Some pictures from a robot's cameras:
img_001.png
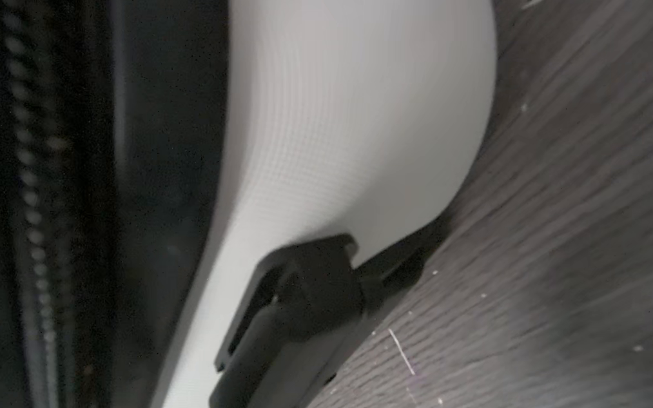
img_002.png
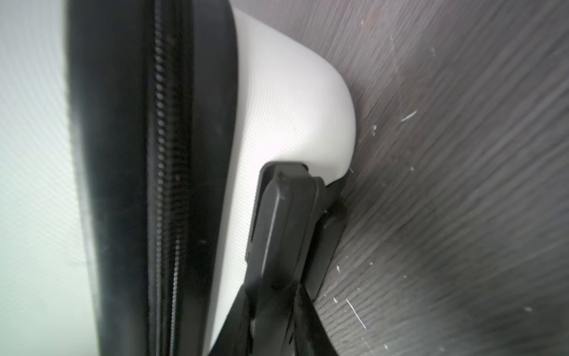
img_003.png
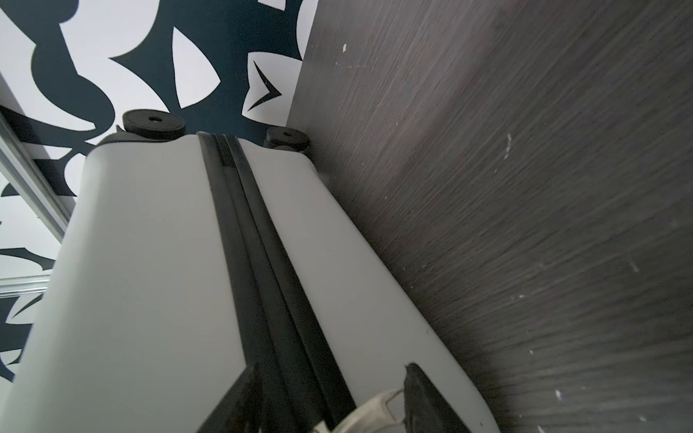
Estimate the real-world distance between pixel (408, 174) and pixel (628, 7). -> Approx. 123 mm.
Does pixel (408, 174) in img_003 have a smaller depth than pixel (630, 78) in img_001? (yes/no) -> No.
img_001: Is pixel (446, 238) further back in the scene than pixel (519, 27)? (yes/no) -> Yes.
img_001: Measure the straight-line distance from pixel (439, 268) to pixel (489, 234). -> Approx. 21 mm.
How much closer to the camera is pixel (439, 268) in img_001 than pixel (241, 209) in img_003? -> 38 mm.
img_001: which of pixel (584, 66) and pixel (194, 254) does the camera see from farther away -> Pixel (584, 66).
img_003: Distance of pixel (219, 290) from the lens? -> Approx. 125 mm.
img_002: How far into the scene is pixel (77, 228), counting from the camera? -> Approx. 61 mm.
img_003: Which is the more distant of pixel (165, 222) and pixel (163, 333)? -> Pixel (165, 222).
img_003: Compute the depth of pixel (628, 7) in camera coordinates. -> Approx. 102 mm.
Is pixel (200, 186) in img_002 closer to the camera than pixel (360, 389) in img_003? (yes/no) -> Yes.
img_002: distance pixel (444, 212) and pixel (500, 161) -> Approx. 25 mm.
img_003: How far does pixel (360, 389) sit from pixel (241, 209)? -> Approx. 123 mm.
